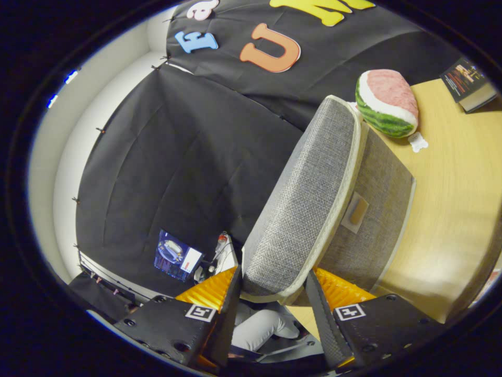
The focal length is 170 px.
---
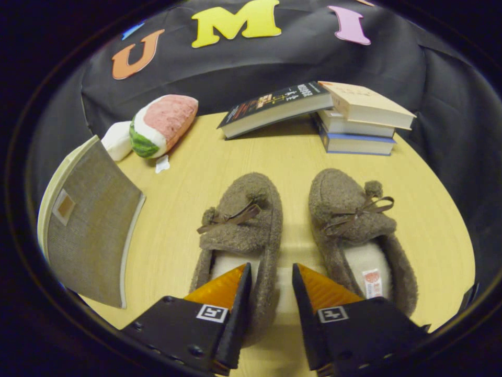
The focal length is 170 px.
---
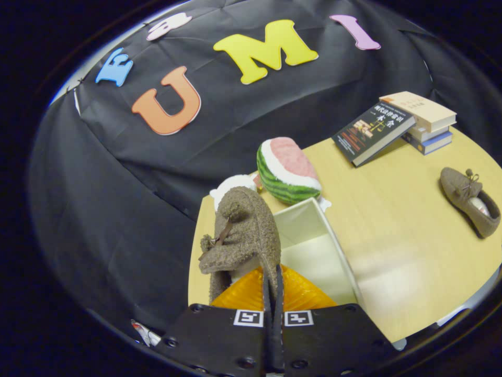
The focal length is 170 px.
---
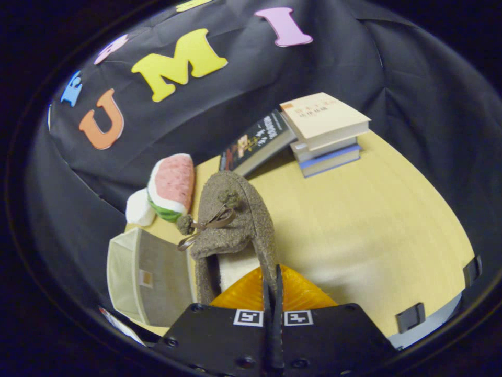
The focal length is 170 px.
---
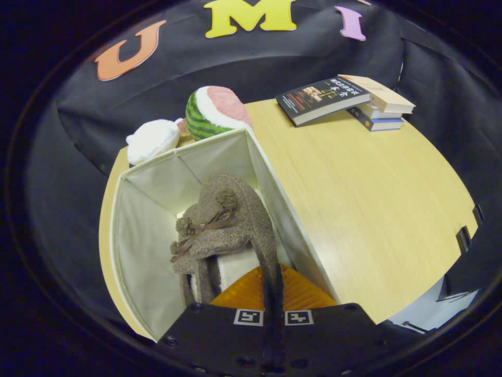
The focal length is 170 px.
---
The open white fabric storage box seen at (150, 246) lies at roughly 19.6 centimetres from the camera.
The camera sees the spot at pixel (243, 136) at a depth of 20.5 centimetres.
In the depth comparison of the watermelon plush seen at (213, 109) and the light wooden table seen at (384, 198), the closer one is the light wooden table.
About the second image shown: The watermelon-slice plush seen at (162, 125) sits 32.7 centimetres from the camera.
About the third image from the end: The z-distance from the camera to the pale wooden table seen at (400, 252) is 20.8 centimetres.
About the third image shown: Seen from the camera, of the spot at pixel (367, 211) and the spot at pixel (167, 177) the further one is the spot at pixel (167, 177).
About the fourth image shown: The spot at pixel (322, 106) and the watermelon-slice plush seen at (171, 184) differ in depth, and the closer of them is the spot at pixel (322, 106).
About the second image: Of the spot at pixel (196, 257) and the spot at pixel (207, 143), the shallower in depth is the spot at pixel (196, 257).
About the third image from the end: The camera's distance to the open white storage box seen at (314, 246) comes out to 33.6 centimetres.
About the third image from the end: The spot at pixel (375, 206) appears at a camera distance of 31.6 centimetres.
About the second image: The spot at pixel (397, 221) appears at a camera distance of 16.3 centimetres.
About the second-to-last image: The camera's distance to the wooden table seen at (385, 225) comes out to 23.3 centimetres.
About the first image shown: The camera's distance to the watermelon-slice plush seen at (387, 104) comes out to 20.8 centimetres.
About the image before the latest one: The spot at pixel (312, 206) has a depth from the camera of 34.2 centimetres.
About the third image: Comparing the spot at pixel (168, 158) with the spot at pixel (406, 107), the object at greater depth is the spot at pixel (168, 158).
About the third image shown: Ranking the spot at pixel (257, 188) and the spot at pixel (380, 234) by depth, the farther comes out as the spot at pixel (257, 188).
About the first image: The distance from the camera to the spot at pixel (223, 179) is 105.0 centimetres.
